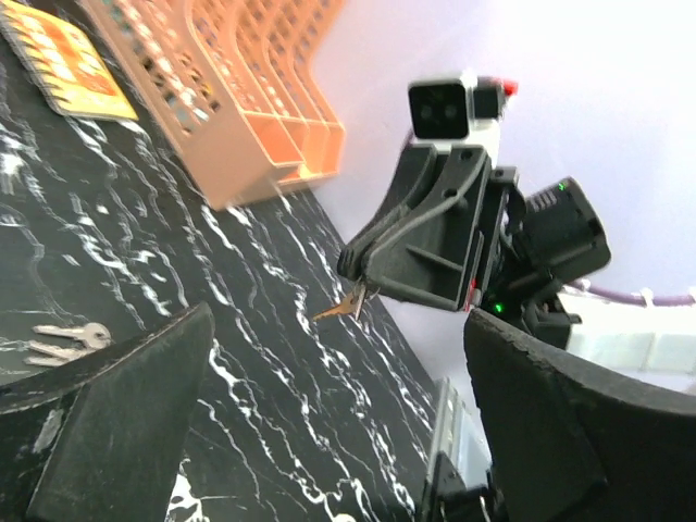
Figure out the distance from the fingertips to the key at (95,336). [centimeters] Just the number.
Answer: 20.6
